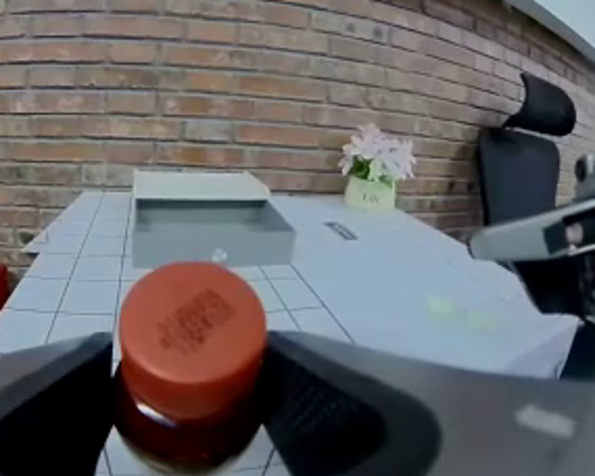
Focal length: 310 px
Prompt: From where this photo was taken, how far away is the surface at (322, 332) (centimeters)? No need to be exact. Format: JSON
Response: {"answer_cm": 38}

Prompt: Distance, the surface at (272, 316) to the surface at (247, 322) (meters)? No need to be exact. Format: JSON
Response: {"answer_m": 0.31}

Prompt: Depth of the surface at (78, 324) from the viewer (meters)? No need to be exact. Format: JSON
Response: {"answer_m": 0.28}

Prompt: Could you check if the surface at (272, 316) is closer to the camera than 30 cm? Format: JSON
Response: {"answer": false}

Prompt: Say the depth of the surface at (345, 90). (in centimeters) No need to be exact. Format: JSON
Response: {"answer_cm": 80}

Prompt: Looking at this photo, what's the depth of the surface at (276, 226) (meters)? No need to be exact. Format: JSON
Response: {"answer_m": 0.53}

